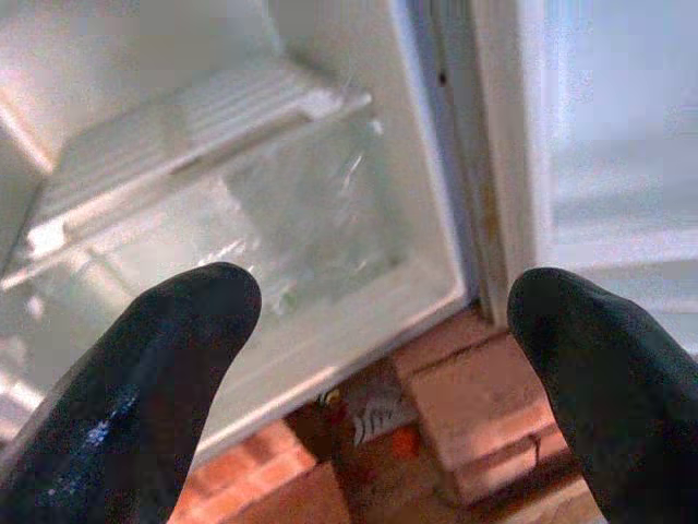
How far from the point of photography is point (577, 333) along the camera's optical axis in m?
0.078

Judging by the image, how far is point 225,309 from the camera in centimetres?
8.9

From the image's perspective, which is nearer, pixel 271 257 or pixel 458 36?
pixel 458 36

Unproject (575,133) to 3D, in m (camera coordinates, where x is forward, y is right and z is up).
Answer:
(0.333, 0.171, 0.101)

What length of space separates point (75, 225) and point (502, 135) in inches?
14.76

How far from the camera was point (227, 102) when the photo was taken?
0.464 m

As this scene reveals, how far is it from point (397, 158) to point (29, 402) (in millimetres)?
407

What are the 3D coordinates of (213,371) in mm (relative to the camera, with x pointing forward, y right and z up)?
(85, -27, -21)

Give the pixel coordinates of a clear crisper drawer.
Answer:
(296,209)

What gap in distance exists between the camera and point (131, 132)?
486 mm

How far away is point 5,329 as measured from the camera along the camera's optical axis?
1.250ft

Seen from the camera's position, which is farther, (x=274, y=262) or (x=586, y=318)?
(x=274, y=262)

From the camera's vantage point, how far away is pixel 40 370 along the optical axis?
0.397 meters

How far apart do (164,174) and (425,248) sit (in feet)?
1.001

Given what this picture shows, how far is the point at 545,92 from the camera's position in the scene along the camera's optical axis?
238mm

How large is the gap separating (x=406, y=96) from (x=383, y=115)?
6.2 centimetres

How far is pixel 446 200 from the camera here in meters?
0.439

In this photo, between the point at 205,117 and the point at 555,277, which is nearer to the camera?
the point at 555,277
